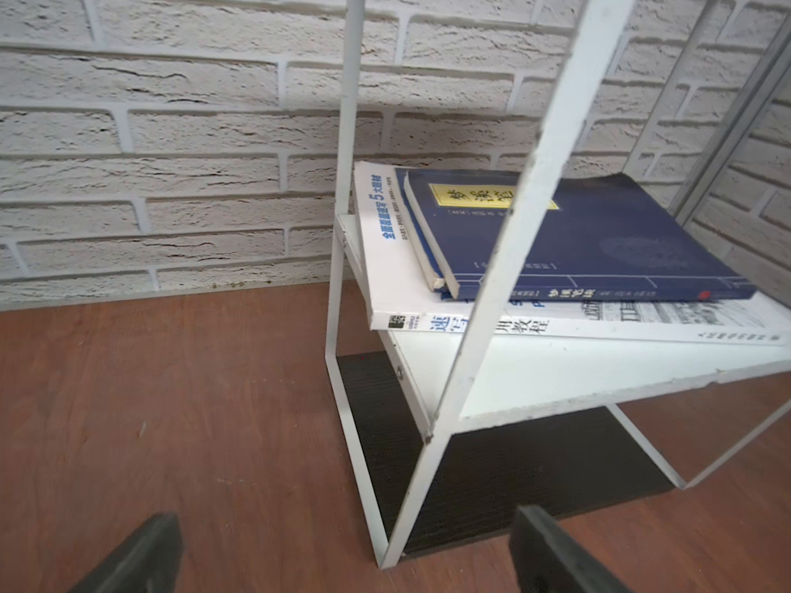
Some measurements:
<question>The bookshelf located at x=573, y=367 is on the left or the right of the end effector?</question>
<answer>right</answer>
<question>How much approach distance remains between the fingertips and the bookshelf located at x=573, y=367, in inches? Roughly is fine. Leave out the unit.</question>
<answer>4</answer>
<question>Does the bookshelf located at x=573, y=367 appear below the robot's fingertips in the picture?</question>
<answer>no</answer>
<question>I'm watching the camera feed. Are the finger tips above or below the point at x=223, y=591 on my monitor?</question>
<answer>above</answer>
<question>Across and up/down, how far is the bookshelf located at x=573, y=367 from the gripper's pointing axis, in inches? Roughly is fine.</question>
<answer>right by 5 and down by 1</answer>
